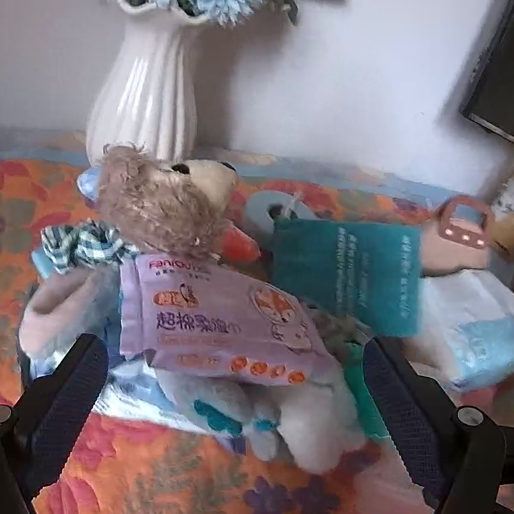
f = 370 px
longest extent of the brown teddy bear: 2 inches
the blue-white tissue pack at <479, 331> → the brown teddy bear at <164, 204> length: 10 inches
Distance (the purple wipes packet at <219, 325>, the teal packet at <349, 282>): 8 inches
